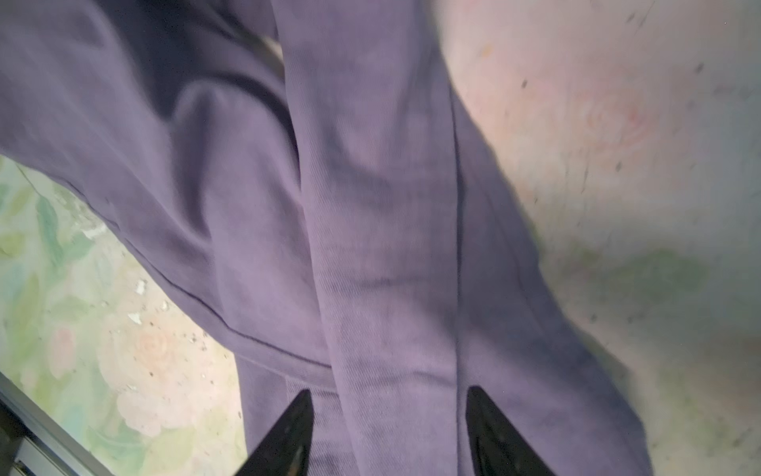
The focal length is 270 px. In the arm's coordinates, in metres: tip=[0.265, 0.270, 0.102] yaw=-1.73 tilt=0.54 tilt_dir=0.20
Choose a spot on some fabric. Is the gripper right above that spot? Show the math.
Fabric: at (310, 202)
Where the gripper would land: (410, 330)
Gap right in the picture ≈ -0.051 m
Gap up in the picture ≈ 0.075 m
Picture right, in the arm's axes = (cos(yaw), sin(yaw)) = (cos(-1.73), sin(-1.73)) = (-0.159, -0.987)
Picture up, in the arm's axes = (-sin(yaw), cos(yaw)) = (0.987, -0.159)
Move = gap right × picture right + gap up × picture up = -0.051 × (-0.159, -0.987) + 0.075 × (0.987, -0.159) = (0.082, 0.038) m
Goal = tip + move = (0.265, 0.270) + (0.082, 0.038) = (0.347, 0.308) m
Distance to move = √(0.082² + 0.038²) = 0.090 m
Lined up (within 0.02 m)? 0.090 ≥ 0.02, so no
